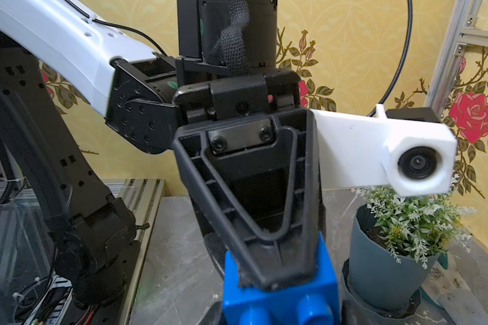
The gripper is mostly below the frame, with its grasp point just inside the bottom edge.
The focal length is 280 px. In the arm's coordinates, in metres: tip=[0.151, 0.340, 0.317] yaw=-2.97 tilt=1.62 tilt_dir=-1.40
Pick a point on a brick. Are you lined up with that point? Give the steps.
Brick: pixel (281, 319)
Spot straight below the gripper: (281, 314)
Offset right in the image ≈ -0.001 m
Offset up in the image ≈ -0.010 m
Image right, in the arm's axes = (cos(yaw), sin(yaw)) = (cos(-2.97), sin(-2.97)) = (-0.985, -0.171)
Image up, in the arm's axes = (-sin(yaw), cos(yaw)) = (0.171, -0.985)
Move = offset right · image right + offset up · image up = -0.001 · (-0.985, -0.171) + (-0.010) · (0.171, -0.985) = (-0.001, 0.010) m
Goal = tip + move = (0.151, 0.340) + (-0.001, 0.010) = (0.150, 0.350) m
Length of the move = √((-0.001)² + 0.010²) = 0.010 m
Lined up (within 0.02 m)? 0.010 < 0.02, so yes
